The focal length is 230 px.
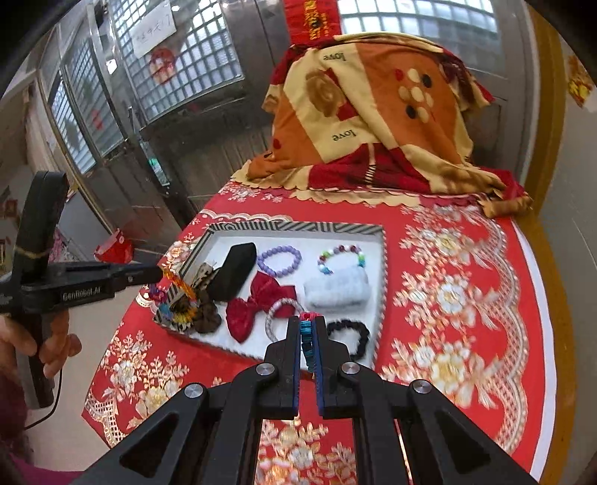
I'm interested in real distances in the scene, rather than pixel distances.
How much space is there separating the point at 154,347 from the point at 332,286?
31.2 centimetres

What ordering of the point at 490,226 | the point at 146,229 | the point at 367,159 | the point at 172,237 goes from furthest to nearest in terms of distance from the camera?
the point at 146,229, the point at 172,237, the point at 367,159, the point at 490,226

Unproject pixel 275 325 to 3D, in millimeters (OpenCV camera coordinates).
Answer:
(-35, 82, 304)

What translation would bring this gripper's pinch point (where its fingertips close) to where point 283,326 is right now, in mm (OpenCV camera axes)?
(-24, 46, 171)

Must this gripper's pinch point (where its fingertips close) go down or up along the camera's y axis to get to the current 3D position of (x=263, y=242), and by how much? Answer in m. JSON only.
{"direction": "up", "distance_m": 0.077}

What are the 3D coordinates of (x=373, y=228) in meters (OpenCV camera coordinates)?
(0.113, -0.057, 0.342)

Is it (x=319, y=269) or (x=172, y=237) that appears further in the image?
(x=172, y=237)

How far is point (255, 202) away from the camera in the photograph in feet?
1.733

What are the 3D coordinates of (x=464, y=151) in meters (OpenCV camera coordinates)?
(0.437, -0.302, 0.444)

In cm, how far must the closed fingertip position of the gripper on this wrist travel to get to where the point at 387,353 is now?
17.4

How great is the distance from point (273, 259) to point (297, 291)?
0.081m

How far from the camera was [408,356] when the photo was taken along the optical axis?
0.787 feet

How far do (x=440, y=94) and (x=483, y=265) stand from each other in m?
0.429

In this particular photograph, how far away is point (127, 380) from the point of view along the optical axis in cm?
27.9

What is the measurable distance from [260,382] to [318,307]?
0.219 m

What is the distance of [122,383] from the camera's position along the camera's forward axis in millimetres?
276

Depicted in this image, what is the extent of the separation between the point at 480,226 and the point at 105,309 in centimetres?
267.6

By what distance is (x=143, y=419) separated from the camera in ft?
0.759

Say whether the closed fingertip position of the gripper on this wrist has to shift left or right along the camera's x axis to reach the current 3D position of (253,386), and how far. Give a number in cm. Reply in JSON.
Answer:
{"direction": "left", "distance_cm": 1.7}

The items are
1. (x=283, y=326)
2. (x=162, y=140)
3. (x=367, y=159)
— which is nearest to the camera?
(x=283, y=326)

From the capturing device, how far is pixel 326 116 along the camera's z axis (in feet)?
1.604

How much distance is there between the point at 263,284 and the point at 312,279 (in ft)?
0.239

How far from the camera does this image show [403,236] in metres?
0.365

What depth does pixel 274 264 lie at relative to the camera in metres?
0.377

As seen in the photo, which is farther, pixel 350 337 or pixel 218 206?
pixel 218 206

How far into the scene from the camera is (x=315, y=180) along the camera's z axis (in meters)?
0.496

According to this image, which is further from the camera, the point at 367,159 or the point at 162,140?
the point at 162,140
